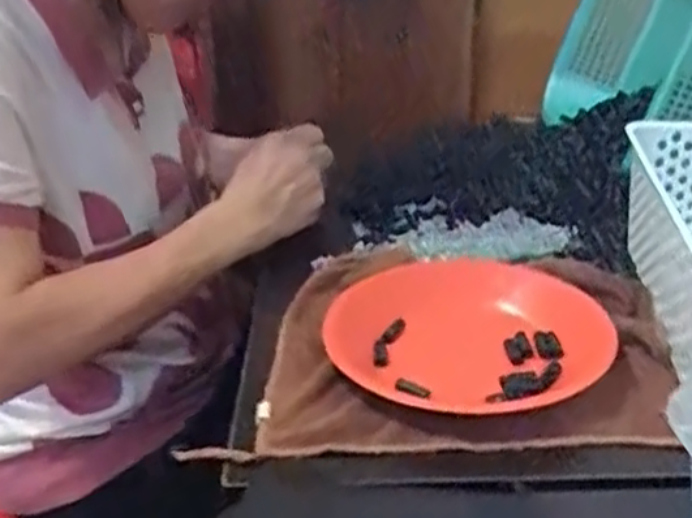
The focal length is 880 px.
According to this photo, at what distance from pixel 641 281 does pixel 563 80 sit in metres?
0.591

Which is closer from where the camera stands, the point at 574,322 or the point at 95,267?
the point at 574,322

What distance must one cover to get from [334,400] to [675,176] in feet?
1.271

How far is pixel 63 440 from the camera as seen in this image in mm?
838

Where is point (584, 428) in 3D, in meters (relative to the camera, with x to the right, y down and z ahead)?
(0.148, 0.106, 0.539)

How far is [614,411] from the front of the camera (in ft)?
1.842

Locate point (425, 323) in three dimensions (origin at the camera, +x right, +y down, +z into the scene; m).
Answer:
(0.059, 0.048, 0.650)

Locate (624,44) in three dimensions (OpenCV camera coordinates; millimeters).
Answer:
(389, -299, 1210)

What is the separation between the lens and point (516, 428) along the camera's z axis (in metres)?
0.527

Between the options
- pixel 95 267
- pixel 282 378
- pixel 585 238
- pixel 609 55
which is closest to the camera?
pixel 282 378

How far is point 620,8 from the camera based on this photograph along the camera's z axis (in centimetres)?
118.2

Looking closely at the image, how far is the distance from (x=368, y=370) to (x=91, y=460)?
0.381m

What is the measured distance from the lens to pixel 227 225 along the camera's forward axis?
751 millimetres

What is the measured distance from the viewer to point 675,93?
87.4 centimetres

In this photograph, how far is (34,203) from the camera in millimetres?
706

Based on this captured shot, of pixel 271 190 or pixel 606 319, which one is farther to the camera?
pixel 271 190

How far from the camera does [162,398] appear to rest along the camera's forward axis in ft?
2.893

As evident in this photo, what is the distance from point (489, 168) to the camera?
0.960 metres

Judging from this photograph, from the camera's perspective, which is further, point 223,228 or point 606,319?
point 223,228

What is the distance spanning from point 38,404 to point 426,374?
414 millimetres

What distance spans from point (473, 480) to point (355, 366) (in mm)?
135

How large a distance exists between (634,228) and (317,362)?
0.314 m

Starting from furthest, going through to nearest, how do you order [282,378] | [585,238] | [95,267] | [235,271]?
[235,271]
[585,238]
[95,267]
[282,378]
